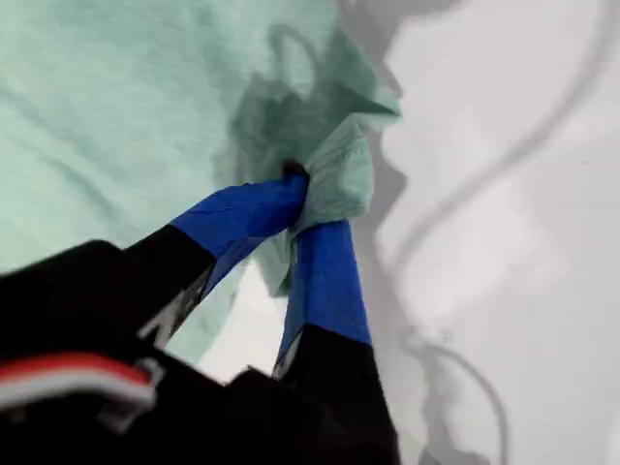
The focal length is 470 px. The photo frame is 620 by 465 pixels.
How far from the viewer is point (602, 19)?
5.97 inches

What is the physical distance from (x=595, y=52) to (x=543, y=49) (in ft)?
0.051

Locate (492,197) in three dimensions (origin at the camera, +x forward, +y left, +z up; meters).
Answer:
(0.187, -0.073, 0.014)

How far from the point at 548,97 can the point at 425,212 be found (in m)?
0.061

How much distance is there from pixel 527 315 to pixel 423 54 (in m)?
0.115

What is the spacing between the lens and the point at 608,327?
19.3 cm

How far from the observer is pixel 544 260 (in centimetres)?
19.0

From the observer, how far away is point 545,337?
0.203m

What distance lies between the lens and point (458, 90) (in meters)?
0.176

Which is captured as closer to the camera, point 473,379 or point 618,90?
point 618,90

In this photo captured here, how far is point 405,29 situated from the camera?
0.173 metres

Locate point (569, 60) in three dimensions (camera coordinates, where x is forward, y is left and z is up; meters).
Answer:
(0.159, -0.087, 0.057)

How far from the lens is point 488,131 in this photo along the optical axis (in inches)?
7.01

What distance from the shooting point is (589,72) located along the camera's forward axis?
15.9 centimetres

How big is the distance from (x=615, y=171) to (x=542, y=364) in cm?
8.9

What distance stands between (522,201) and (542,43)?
0.057 m

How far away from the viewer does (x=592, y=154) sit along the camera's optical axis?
0.557ft

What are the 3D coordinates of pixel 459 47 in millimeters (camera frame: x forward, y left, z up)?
(169, -54, 65)

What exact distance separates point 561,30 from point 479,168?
0.052 m
